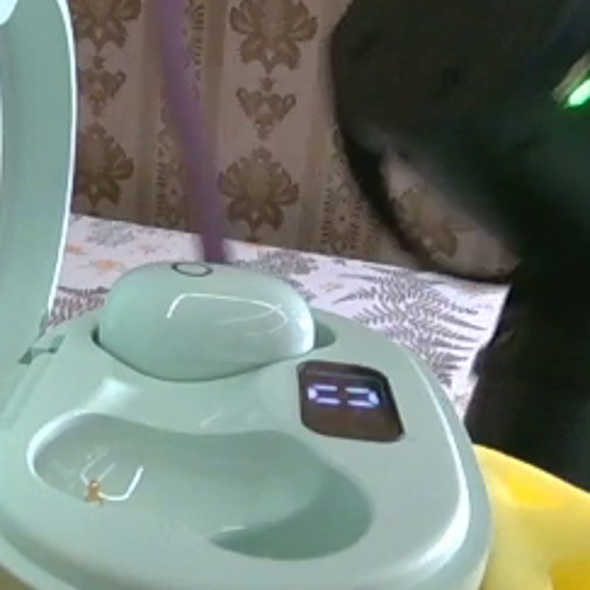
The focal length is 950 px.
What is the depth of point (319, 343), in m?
0.097
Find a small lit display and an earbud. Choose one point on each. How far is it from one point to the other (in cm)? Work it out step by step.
Small lit display: at (350, 401), depth ≈ 8.0 cm
Earbud: at (200, 309), depth ≈ 8.9 cm
Offset in the image plane ≈ 1.4 cm
Depth offset = 8.9 − 8.0 = 0.9 cm
Distance = √(offset in the image plane² + depth offset²) = √(1.4² + 0.9²) = 1.7 cm
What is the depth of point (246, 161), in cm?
76.9
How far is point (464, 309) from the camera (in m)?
0.645
